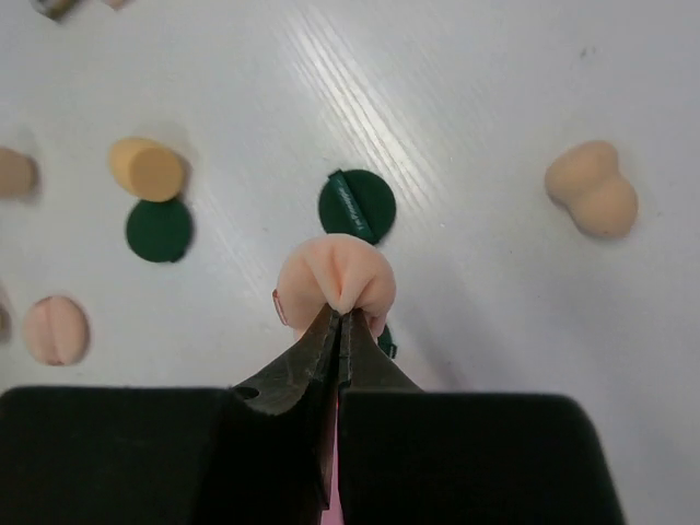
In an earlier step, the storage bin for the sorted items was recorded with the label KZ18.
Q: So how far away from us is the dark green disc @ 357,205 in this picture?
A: 279 mm
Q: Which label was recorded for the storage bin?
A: The label was KZ18.
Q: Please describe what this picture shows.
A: The picture shows a dark gripper pinching a soft, peach-coloured puff above a pale surface on which dark green discs and several beige and peach sponge-like items are scattered.
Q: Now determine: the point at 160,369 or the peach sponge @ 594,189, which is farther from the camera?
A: the point at 160,369
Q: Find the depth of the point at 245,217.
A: 310 mm
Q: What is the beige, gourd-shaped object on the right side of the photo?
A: It appears to be a makeup blending sponge.
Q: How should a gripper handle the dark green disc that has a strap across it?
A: It should grasp the disc gently by its edge or strap, using light force so as not to damage it.
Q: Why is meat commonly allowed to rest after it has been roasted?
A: Resting allows the juices to settle within the meat, so that less liquid is lost when it is carved.
